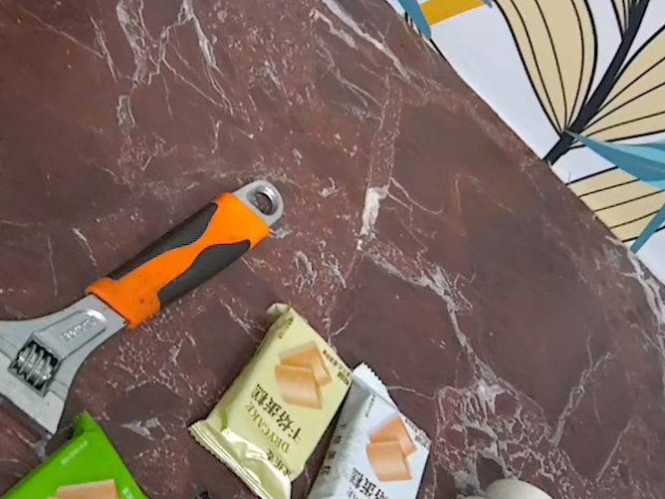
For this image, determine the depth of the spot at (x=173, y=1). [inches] 14.2 in
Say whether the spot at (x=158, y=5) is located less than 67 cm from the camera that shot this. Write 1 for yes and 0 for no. 1
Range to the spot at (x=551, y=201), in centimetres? 54.2 cm
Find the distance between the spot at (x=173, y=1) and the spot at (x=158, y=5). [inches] 0.4 in
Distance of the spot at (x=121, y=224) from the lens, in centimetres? 29.1 cm
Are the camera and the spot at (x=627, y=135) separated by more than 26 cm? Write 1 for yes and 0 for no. 1
